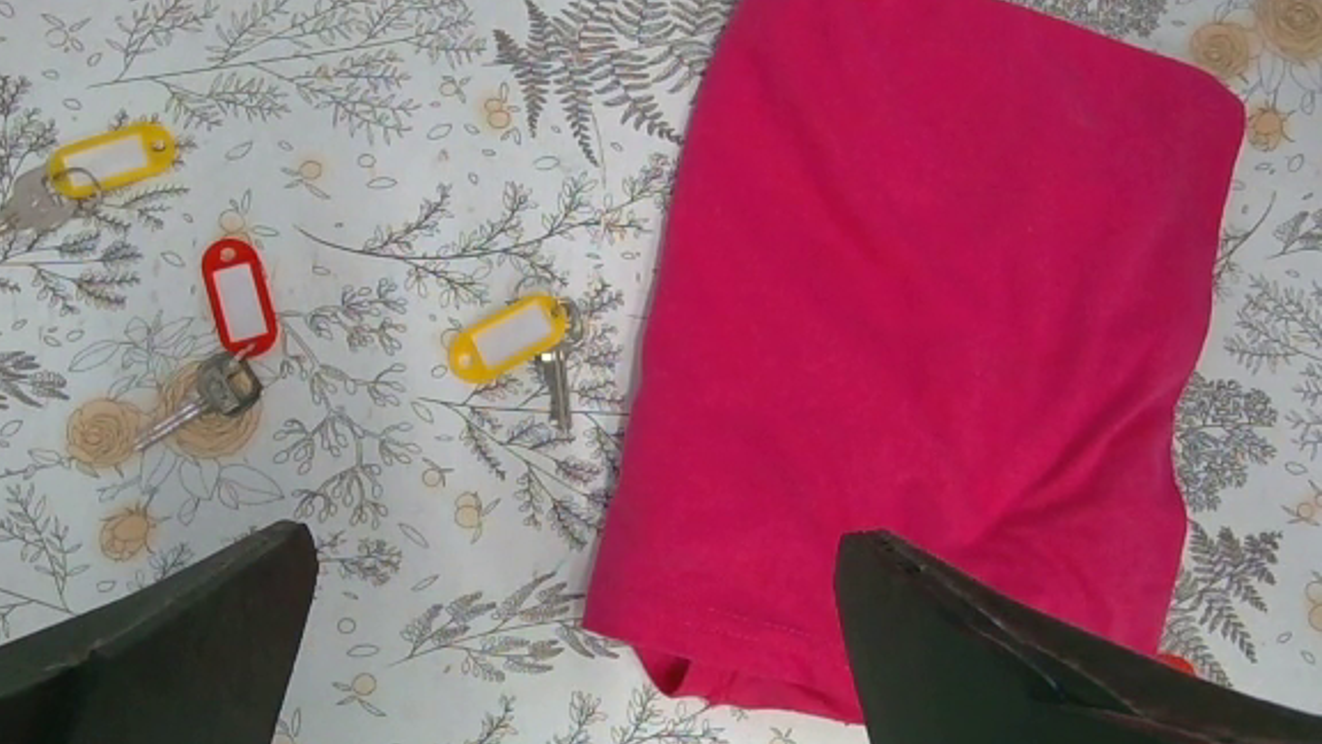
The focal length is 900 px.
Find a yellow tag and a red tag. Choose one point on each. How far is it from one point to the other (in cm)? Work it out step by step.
Yellow tag: at (529, 327), depth ≈ 34.9 cm
Red tag: at (232, 274), depth ≈ 34.6 cm
Offset across the image ≈ 11.7 cm
Depth offset = 34.9 - 34.6 = 0.3 cm
Distance = √(offset across the image² + depth offset²) = √(11.7² + 0.3²) = 11.7 cm
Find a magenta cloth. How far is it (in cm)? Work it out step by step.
Location: (932, 311)
Edges: (660, 280), (1180, 391)
Span in the image = √((1180 - 660)² + (391 - 280)²) = 532 px
True span ≈ 21.1 cm
Depth = focal length × true span / span in the image = 900 × 21.1 / 532 = 35.7 cm
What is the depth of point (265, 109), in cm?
35.6
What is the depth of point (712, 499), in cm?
32.5
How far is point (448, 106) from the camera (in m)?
0.362
